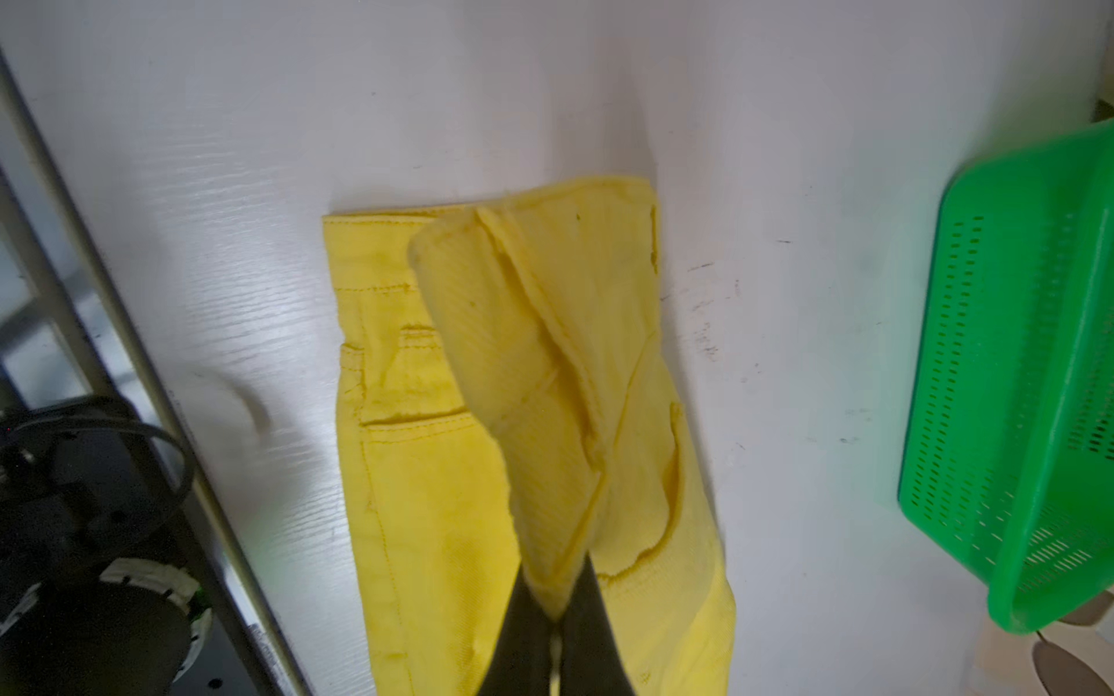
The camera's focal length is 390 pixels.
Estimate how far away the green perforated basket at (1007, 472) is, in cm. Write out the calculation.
Real size ≈ 32.6 cm
Opposite edges: (1006, 155), (1006, 629)
Size in the image = 629 − 155 = 474 px
Depth = focal length × real size ÷ size in the image = 390 × 32.6 ÷ 474 = 26.8 cm
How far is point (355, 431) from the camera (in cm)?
20.0
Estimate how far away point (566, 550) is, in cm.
8.2
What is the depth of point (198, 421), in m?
0.187
